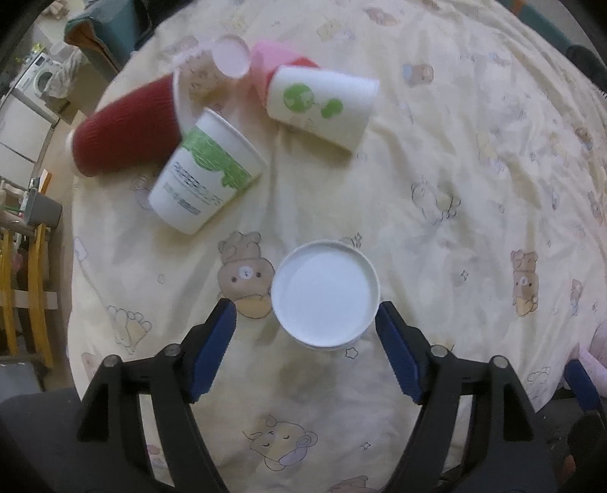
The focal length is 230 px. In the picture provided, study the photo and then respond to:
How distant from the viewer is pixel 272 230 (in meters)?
0.189

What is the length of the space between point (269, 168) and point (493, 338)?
10.51 inches

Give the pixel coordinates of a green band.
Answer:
(215, 157)

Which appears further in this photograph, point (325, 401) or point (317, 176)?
point (317, 176)

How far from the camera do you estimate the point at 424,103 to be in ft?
0.680

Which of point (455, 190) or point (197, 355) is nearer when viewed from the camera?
point (197, 355)

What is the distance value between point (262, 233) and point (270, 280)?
0.129ft

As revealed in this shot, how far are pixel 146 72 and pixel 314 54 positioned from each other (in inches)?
9.05

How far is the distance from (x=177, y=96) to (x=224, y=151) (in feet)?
0.224

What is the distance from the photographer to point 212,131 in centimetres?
13.7

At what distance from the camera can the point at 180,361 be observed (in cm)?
6.7

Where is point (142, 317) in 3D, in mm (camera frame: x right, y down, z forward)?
(-146, 67, 166)

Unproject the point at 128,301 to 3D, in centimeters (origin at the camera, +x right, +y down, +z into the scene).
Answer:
(-15.9, 5.2, 16.3)

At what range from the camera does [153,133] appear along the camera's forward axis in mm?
144

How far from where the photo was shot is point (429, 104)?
0.678 ft

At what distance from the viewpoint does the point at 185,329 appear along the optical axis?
171 millimetres

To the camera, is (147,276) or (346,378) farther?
(147,276)

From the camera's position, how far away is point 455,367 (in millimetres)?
62
